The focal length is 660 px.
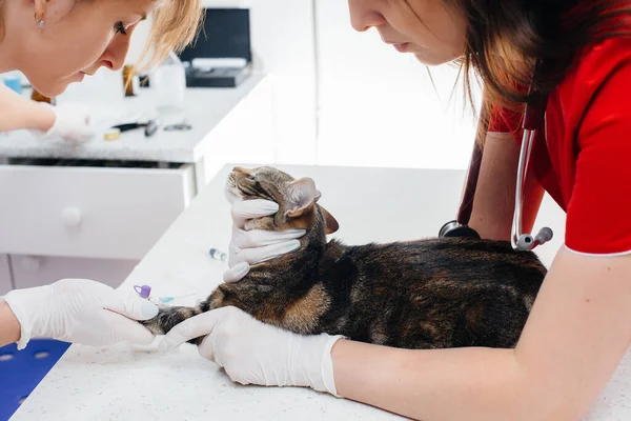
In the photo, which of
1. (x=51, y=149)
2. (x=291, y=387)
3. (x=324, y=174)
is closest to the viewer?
(x=291, y=387)

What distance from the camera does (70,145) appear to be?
81.6 inches

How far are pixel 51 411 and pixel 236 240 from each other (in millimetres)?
380

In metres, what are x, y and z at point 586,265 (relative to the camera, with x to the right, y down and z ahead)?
(0.31, 0.06, 0.75)

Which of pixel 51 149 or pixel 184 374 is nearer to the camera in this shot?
pixel 184 374

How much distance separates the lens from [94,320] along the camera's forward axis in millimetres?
1031

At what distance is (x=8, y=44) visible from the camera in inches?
44.0

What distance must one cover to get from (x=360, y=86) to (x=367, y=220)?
4.85 ft

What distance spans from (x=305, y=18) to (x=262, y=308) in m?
2.01

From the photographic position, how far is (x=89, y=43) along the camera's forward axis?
44.1 inches

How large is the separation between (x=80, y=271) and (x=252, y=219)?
144 centimetres

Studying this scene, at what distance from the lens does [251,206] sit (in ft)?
3.55

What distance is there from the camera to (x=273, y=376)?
0.97 meters

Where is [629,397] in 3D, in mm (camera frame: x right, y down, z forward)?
(461, 274, 968)

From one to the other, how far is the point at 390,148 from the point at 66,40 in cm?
199

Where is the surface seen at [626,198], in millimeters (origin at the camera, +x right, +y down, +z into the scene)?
(340, -13, 721)

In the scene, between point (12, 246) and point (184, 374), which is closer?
point (184, 374)

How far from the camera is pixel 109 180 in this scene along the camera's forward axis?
2.04m

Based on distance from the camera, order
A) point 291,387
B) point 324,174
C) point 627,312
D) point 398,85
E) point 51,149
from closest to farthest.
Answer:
1. point 627,312
2. point 291,387
3. point 324,174
4. point 51,149
5. point 398,85

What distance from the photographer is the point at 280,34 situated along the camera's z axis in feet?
9.31

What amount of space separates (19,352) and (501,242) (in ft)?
4.25

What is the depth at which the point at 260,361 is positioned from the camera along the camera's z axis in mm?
962

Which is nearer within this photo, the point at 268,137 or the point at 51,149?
the point at 51,149
